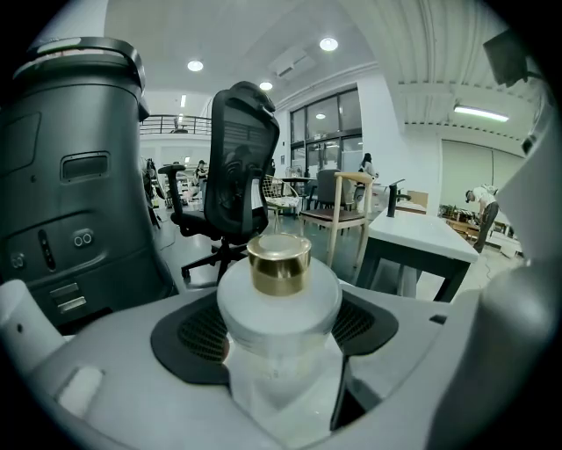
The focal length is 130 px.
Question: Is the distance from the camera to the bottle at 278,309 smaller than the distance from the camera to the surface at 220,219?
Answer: yes

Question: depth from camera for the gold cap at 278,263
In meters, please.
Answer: 0.05

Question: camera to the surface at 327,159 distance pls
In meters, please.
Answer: 4.66

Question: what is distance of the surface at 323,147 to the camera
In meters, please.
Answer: 4.64

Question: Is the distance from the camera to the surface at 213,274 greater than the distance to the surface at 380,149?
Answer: no

